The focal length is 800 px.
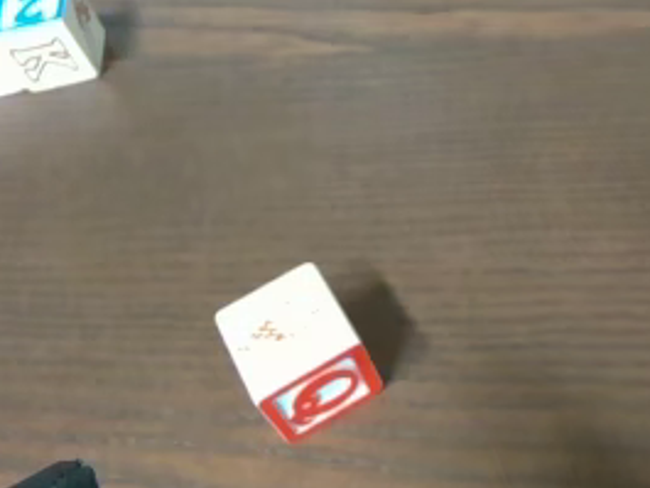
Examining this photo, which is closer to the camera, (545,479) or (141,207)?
(545,479)

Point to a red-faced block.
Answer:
[298, 354]

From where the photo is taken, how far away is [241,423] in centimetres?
23.2

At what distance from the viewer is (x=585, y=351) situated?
0.213m

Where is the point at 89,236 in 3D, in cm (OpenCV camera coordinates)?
(-7.7, -0.3, 28.8)

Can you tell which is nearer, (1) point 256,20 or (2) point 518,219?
(2) point 518,219

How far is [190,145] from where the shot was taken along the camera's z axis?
11.88 inches

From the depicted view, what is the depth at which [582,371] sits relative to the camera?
0.690ft

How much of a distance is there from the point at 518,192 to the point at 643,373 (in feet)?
0.240

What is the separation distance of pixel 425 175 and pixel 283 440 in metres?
0.097

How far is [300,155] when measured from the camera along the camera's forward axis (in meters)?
0.285

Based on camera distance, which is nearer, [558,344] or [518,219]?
[558,344]

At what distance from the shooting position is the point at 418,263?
0.805ft

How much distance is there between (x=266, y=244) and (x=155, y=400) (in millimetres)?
59

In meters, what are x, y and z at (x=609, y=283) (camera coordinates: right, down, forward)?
(0.083, 0.012, 0.223)

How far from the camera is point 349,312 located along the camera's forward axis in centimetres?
24.2

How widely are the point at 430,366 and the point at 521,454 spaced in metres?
0.037

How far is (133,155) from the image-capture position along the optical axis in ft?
1.007
